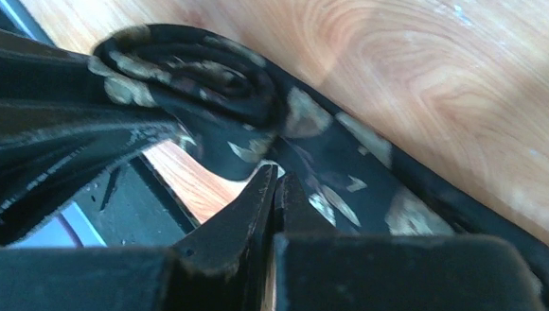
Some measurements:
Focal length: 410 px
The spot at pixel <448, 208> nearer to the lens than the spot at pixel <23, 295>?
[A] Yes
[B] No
B
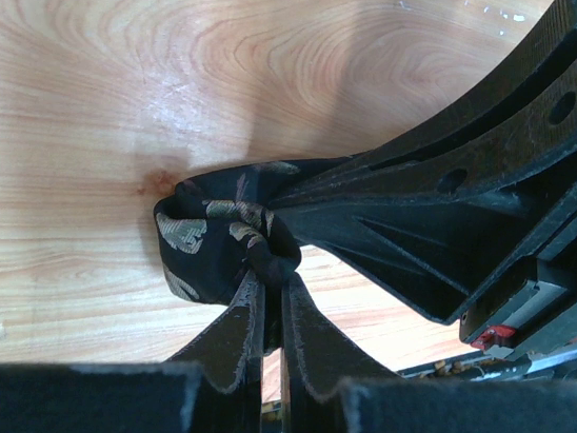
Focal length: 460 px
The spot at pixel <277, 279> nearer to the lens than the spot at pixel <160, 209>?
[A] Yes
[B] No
A
